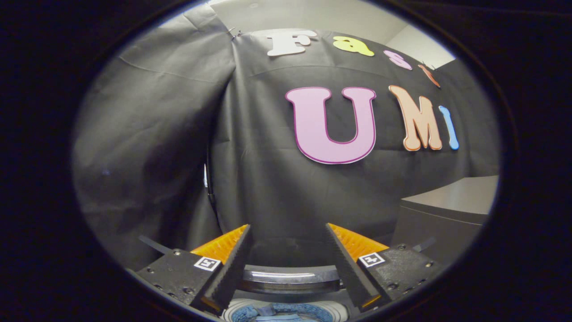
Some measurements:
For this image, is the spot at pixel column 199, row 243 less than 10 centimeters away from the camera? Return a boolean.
false
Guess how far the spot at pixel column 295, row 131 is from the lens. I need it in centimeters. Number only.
41
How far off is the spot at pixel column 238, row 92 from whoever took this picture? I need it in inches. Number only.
17
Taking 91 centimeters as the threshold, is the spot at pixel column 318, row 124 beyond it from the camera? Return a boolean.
false
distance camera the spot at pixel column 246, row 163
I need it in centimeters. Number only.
42
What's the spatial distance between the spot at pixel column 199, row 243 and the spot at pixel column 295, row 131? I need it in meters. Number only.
0.49
